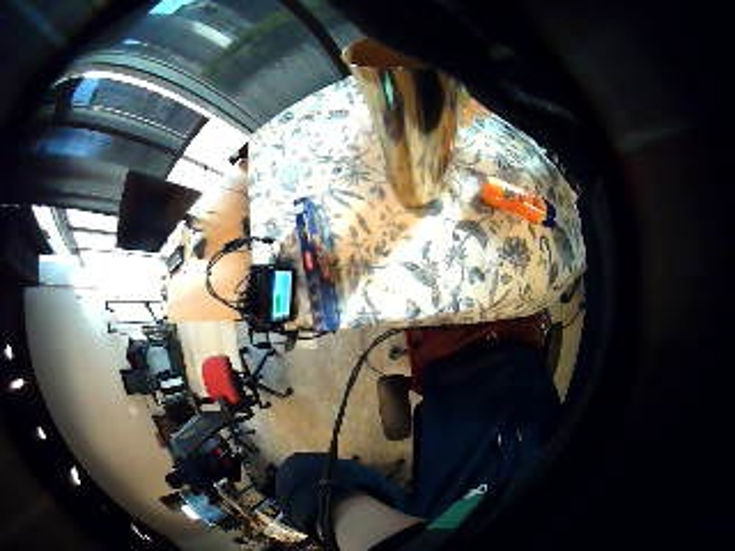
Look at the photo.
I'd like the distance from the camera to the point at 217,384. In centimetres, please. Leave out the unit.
128.2
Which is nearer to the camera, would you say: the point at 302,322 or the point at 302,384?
point at 302,322
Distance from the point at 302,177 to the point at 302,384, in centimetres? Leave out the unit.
164.2
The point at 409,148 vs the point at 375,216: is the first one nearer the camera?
Yes
